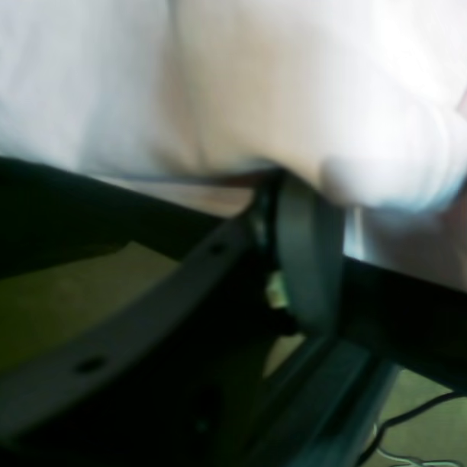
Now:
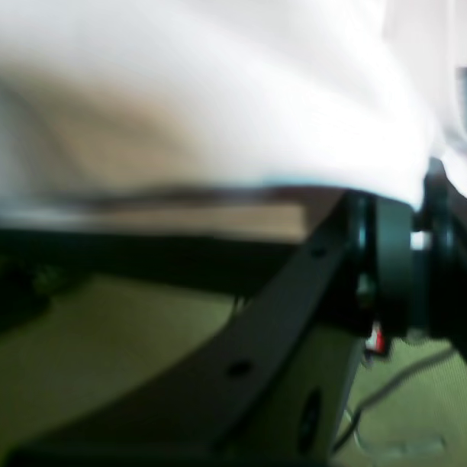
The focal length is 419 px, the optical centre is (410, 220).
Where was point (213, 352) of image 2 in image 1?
on the gripper
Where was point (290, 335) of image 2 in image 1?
on the gripper
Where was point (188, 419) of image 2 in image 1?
on the gripper
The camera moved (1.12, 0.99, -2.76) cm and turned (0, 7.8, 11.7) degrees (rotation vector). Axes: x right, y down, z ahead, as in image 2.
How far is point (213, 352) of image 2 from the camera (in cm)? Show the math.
Same point in image 1: it moves with the camera, so can't triangulate
Depth by eye ≈ 6.2 cm
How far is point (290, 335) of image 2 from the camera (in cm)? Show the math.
Same point in image 1: it moves with the camera, so can't triangulate
Depth by eye ≈ 6.6 cm
